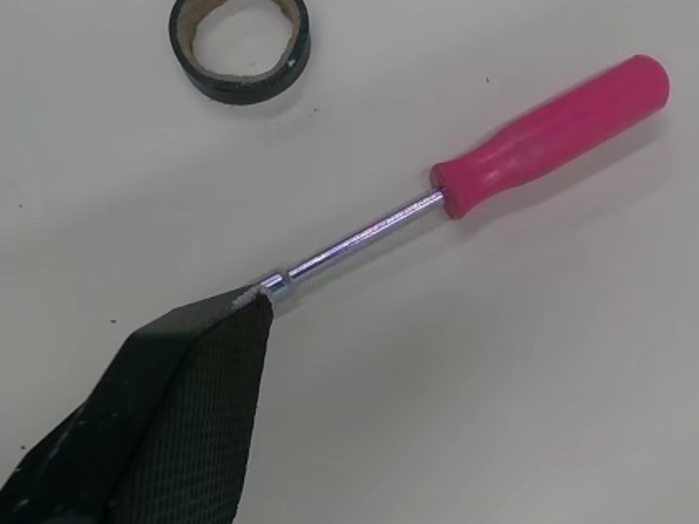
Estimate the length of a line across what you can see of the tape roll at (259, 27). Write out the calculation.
Actual size ≈ 4.2 cm
Endpoints: (179, 60), (307, 8)
Size in pixels = √((307 - 179)² + (60 - 8)²) = 138 px
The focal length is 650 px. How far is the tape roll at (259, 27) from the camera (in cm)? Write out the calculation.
Distance = focal length × actual size / size in pixels = 650 × 4.2 / 138 = 19.8 cm
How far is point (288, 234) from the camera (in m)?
0.204
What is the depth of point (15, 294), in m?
0.187
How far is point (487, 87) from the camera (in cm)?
22.2
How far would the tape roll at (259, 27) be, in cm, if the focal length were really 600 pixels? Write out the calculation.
Distance = focal length × actual size / size in pixels = 600 × 4.2 / 138 = 18.3 cm
